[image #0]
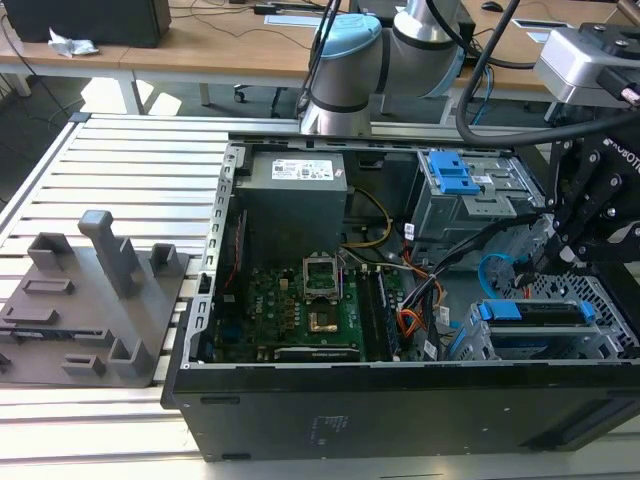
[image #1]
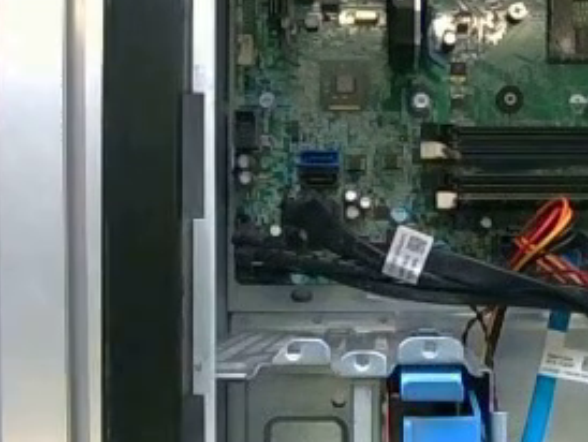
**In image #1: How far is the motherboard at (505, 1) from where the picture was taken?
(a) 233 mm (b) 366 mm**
(b) 366 mm

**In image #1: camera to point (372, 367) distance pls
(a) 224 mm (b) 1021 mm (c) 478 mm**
(a) 224 mm

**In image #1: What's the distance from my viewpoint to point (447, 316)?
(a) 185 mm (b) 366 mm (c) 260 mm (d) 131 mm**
(b) 366 mm

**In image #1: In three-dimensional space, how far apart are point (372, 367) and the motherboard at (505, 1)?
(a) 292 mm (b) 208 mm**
(b) 208 mm

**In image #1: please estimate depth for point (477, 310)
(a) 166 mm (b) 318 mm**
(b) 318 mm

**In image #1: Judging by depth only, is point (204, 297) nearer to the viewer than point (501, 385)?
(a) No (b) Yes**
(b) Yes

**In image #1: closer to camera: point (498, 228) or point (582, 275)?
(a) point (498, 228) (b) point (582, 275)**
(b) point (582, 275)

